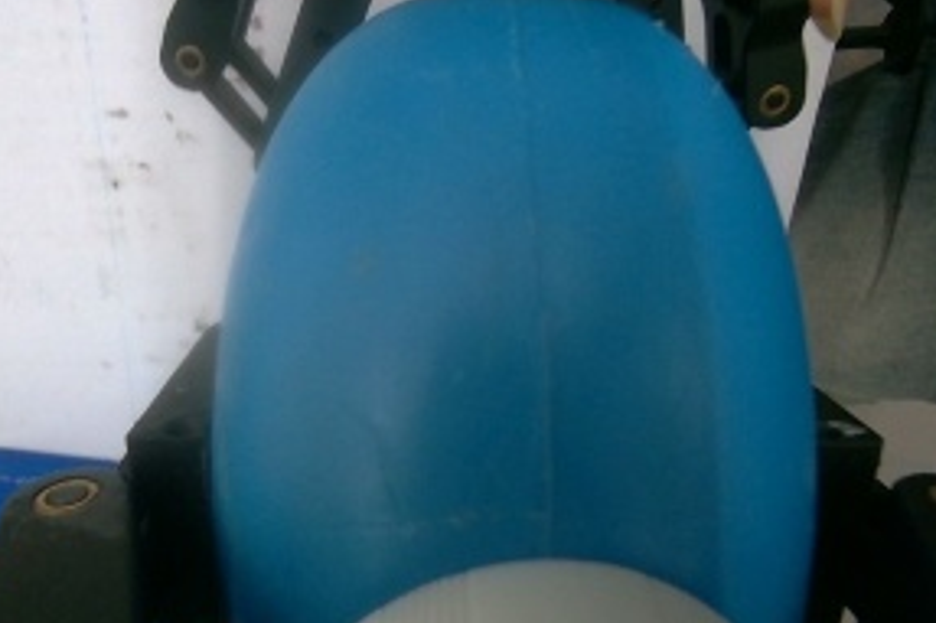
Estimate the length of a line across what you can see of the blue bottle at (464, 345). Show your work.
Physical span ~ 6.0 cm
Edges: (220, 345), (803, 345)
Apparent span = 803 - 220 = 583 px
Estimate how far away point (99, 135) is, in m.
0.312
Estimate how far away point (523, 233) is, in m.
0.067
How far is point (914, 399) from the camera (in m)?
0.446
